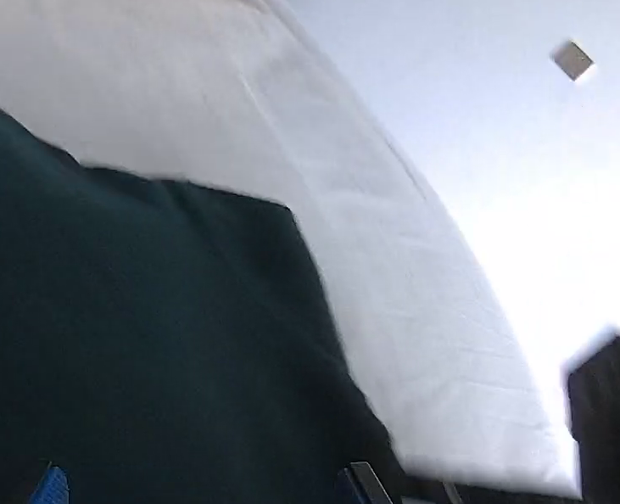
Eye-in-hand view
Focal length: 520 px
### Does the camera see pixel [530, 374] at a greater distance than pixel [520, 133]? Answer in JSON.
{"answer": false}

### Please give distance of pixel [244, 282] from pixel [530, 374]. Give it in millimeters. Answer in JSON.
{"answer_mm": 497}

### What's the distance to pixel [529, 182] from the camera position? Give it in millimeters. Answer in JSON.
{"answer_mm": 1659}

### Depth of pixel [315, 100] from the viewer? Give it in millimeters. Answer in JSON.
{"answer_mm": 703}

### From the camera, how far is pixel [257, 64]? Give it in millimeters. Answer in JSON.
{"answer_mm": 652}

### Please determine whether pixel [272, 195] is closer to the camera than pixel [244, 282]. Answer in JSON.
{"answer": false}

